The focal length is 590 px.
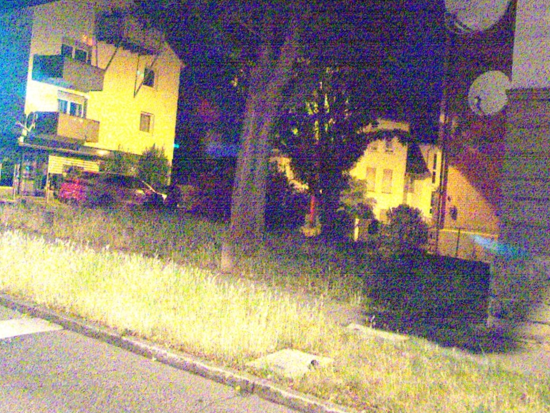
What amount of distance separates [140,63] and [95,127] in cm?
582

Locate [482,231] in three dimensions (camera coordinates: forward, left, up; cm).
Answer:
(2020, -712, -81)

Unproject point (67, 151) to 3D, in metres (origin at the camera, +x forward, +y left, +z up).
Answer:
(31.33, 10.82, 2.78)

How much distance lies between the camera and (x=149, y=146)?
120 ft

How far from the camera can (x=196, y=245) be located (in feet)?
37.9

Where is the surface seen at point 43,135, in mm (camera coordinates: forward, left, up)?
(30422, 11707, 3470)

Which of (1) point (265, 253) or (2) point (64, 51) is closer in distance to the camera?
(1) point (265, 253)

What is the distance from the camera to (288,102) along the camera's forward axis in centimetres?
1228

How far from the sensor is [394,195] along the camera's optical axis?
42.1 m

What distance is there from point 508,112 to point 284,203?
1434 centimetres

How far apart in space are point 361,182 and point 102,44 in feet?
58.7

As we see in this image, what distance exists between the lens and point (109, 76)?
33682 millimetres

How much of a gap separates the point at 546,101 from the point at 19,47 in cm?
2863

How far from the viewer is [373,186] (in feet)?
136

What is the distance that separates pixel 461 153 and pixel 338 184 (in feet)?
15.1

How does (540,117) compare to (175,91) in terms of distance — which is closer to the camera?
(540,117)

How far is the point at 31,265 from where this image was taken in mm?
7437

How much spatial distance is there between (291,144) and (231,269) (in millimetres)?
12430

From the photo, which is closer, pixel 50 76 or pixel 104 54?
pixel 50 76

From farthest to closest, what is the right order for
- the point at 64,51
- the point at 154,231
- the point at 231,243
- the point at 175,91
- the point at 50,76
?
the point at 175,91, the point at 64,51, the point at 50,76, the point at 154,231, the point at 231,243

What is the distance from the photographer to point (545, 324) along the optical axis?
6904 millimetres

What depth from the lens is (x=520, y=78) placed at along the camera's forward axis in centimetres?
724

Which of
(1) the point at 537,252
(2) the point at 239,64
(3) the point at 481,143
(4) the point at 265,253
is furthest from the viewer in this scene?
(2) the point at 239,64
